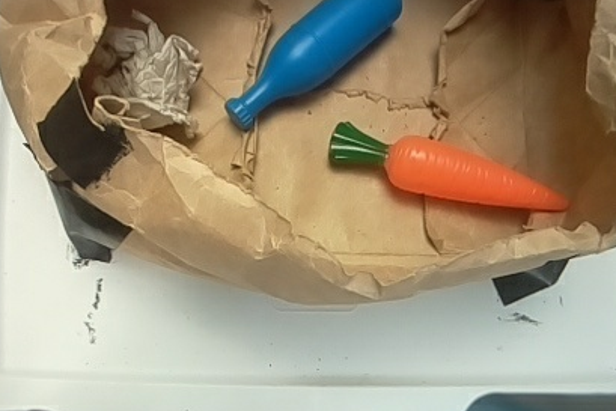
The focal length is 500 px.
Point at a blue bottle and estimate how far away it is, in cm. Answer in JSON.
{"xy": [360, 11], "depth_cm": 25.4}
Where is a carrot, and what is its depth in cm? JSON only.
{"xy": [423, 166], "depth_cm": 25.5}
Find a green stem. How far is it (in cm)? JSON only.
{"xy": [351, 146], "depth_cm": 26.4}
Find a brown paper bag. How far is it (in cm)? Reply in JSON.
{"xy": [541, 80], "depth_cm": 27.0}
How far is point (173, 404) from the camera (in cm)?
27.0
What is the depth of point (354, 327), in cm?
27.3
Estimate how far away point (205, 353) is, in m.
0.272
